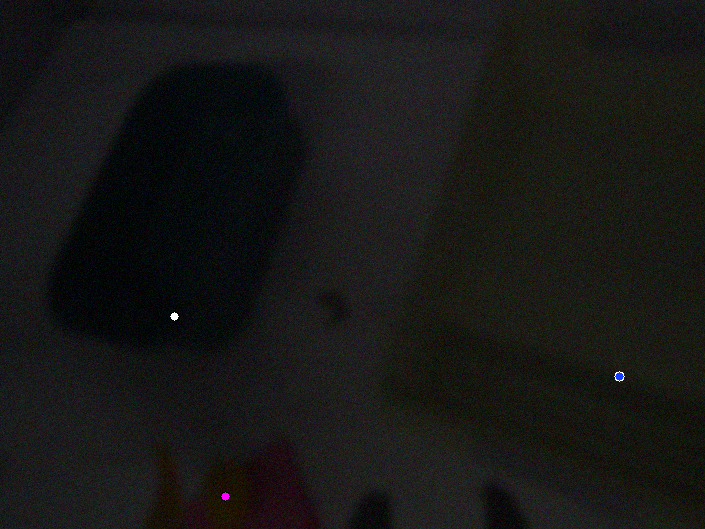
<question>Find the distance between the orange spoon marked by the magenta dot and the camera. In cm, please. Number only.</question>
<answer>33.3</answer>
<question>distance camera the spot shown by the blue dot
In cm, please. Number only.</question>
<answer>26.2</answer>
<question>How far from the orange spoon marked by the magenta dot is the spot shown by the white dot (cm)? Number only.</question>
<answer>16.0</answer>
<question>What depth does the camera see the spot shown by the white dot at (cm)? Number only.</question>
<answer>42.2</answer>
